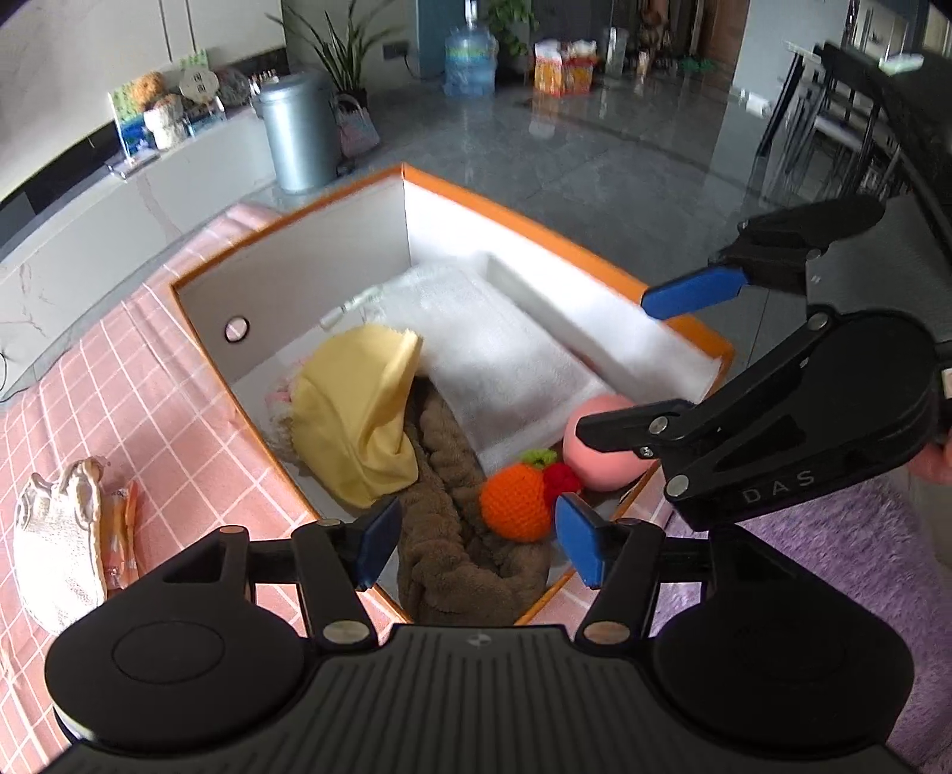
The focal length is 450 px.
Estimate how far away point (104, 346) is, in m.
0.345
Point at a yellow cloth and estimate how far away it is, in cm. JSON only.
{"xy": [356, 417], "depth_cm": 22.9}
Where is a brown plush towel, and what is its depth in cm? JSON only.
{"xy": [458, 547], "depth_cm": 21.8}
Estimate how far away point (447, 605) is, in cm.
19.5
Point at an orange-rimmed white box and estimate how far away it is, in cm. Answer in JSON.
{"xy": [285, 297], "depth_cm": 31.4}
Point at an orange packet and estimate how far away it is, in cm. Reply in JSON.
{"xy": [121, 536], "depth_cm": 22.0}
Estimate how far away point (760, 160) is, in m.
1.809
